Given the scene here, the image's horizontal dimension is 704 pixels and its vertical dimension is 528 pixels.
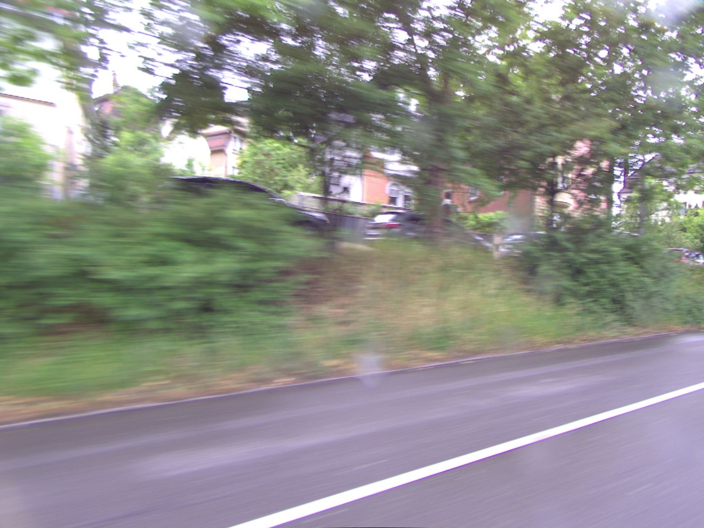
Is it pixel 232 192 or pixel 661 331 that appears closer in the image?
pixel 232 192

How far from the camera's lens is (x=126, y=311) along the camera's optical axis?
18.7 ft

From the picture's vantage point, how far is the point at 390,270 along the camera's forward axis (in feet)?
32.7

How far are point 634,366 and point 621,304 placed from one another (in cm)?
539

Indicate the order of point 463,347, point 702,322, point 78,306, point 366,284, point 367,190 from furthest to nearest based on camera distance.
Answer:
point 367,190
point 702,322
point 366,284
point 463,347
point 78,306

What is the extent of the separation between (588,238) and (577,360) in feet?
19.0

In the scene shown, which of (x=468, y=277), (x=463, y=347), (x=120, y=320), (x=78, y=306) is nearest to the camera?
(x=120, y=320)

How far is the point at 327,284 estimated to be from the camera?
9.02 m

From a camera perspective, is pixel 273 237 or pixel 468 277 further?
pixel 468 277

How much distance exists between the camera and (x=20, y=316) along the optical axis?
18.3ft

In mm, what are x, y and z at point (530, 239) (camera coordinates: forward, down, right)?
(12306, -683, 5186)

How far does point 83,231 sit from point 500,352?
7.26 meters

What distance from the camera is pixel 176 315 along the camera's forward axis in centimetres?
662

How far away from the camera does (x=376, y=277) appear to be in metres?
9.80

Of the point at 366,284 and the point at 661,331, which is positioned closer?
the point at 366,284

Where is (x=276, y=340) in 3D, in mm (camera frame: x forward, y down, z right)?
(6716, 1124, -1148)

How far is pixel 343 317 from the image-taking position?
7.87 metres

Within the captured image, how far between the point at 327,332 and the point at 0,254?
4389 mm

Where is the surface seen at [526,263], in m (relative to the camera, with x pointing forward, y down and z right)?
(11.90, -0.02, 4.91)

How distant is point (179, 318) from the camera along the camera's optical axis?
6.51 metres

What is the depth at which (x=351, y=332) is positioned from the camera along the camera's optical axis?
290 inches

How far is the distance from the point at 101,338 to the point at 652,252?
45.0 ft

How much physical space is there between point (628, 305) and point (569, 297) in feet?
7.33
